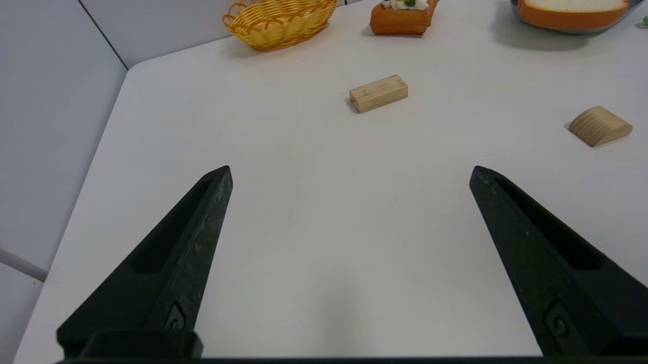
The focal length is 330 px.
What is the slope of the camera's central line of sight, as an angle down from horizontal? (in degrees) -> 49
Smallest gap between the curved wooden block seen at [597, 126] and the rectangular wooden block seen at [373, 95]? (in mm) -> 156
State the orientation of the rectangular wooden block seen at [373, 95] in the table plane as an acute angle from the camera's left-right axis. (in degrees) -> 17
